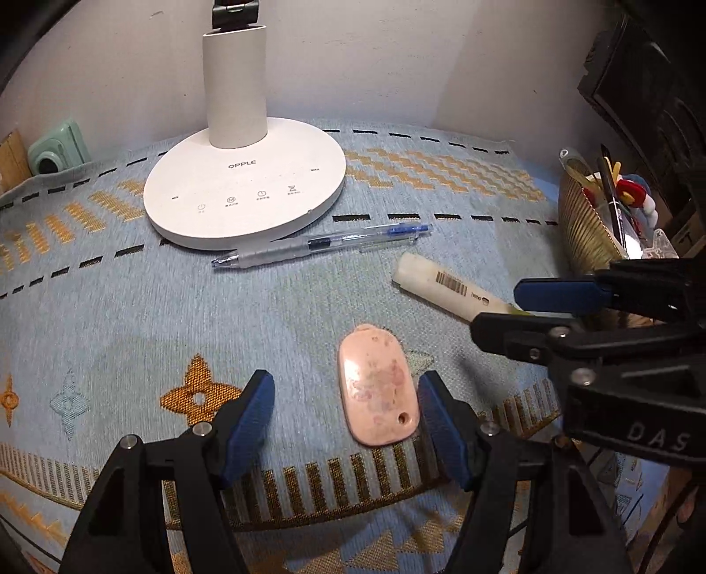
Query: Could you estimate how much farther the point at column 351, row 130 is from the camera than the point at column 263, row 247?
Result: 8.9 cm.
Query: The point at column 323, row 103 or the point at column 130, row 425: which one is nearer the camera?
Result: The point at column 130, row 425.
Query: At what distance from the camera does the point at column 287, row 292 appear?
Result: 14.7 cm.
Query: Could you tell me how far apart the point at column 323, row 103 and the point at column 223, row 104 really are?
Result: 12.2 cm.
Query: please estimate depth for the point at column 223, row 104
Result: 14.2 cm.
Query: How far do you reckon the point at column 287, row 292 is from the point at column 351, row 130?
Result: 19.8 cm.
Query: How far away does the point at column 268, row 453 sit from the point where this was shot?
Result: 10.8 cm.
